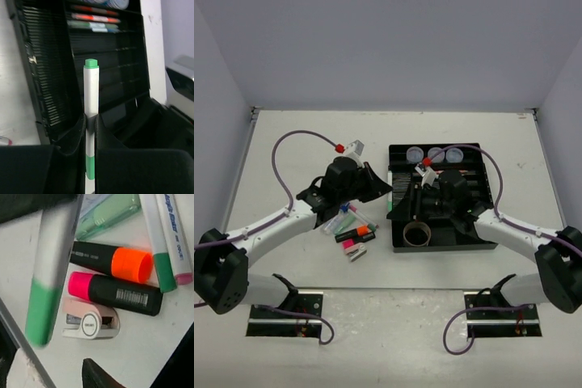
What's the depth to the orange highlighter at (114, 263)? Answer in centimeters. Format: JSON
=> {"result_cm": 28.9}
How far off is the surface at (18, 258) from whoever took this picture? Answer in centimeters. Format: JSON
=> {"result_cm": 44.6}
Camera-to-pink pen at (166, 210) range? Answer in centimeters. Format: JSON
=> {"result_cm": 26.3}
